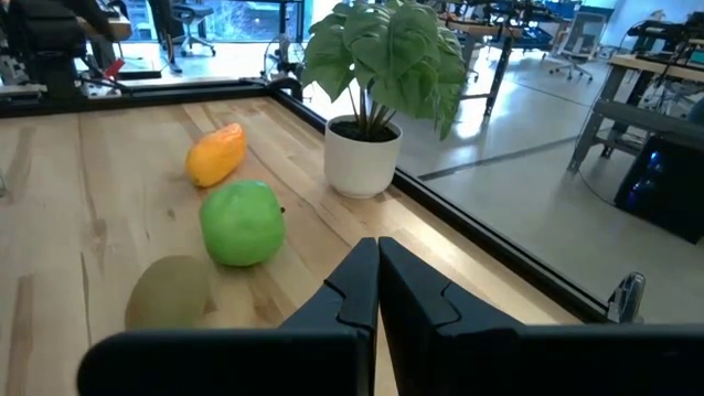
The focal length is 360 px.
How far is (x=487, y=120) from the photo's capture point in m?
3.585

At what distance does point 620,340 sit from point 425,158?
270.2cm

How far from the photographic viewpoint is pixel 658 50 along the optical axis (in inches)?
97.57

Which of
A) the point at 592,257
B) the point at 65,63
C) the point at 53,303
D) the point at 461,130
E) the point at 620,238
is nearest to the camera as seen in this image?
the point at 53,303

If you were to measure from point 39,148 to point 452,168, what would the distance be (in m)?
2.398

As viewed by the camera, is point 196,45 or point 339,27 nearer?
point 339,27

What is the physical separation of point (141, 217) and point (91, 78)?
41.8 centimetres

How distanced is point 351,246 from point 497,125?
3528 millimetres

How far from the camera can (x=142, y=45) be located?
4.078m

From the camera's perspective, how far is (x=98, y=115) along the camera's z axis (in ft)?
1.968

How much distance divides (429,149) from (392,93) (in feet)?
8.488

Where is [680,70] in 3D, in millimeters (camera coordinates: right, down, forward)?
(1820, -709, 1975)

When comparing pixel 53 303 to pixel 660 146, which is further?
pixel 660 146

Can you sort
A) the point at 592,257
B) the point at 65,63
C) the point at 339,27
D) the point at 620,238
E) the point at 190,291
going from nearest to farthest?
the point at 190,291 → the point at 339,27 → the point at 65,63 → the point at 592,257 → the point at 620,238

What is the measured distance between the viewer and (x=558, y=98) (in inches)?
174.48

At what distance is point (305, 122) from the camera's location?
26.33 inches

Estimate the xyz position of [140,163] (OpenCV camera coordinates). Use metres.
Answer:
(-0.283, -0.046, 0.476)

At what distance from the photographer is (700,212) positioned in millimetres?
1994

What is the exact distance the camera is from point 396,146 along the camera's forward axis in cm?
42.7

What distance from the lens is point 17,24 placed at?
20.06 inches

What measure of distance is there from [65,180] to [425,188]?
442mm

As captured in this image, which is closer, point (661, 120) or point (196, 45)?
point (661, 120)

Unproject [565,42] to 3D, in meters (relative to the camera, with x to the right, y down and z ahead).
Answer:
(2.937, -2.139, 4.883)
